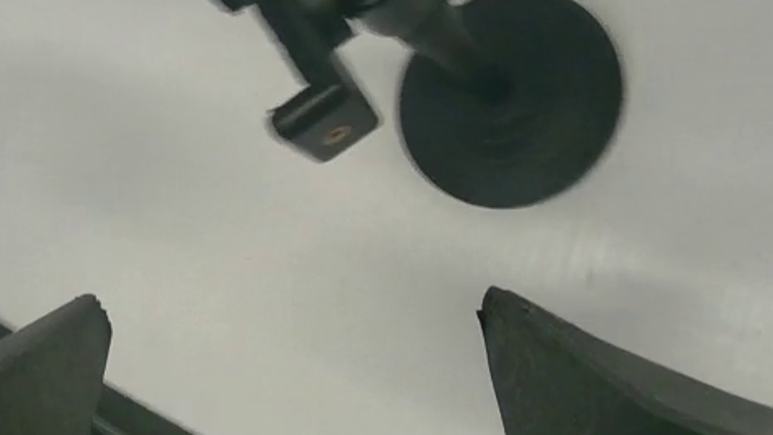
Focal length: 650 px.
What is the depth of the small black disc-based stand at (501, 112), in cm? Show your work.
Physical size ~ 11.0 cm
Opposite edges: (434, 184), (591, 17)
Size in pixels = sqrt((591 - 434)**2 + (184 - 17)**2) = 229 px
Distance from the camera = focal length * physical size / size in pixels = 650 * 11.0 / 229 = 31.2 cm
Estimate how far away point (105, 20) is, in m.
0.486
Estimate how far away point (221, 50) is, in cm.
43.0
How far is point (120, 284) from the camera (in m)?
0.460
